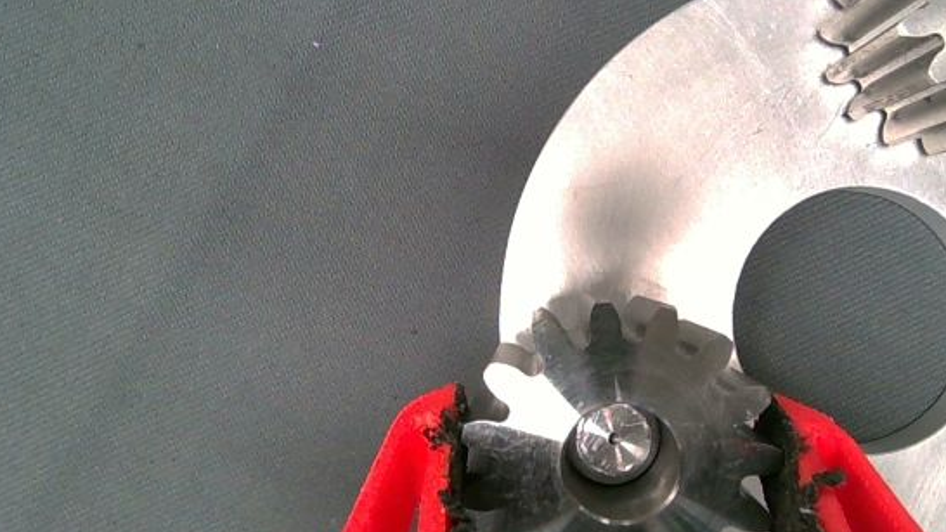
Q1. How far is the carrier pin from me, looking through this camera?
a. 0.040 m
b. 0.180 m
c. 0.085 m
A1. c

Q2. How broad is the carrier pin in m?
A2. 0.011 m.

